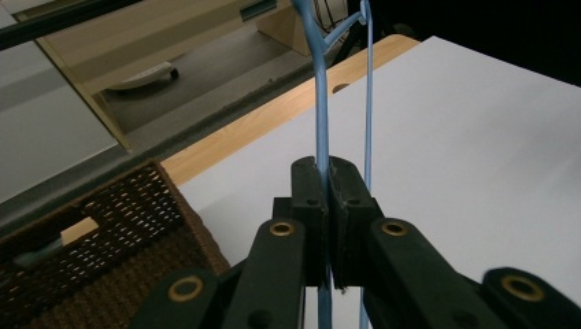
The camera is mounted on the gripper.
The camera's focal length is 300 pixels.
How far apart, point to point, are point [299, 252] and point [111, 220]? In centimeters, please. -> The distance is about 35.7 cm.
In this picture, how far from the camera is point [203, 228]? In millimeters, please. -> Around 363 mm.
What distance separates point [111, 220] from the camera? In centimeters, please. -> It's about 34.8 cm away.
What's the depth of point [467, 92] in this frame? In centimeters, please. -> Roughly 51.2 cm from the viewpoint.
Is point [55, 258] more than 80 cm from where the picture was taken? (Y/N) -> N
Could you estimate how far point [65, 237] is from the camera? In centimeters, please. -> Close to 43.1 cm.
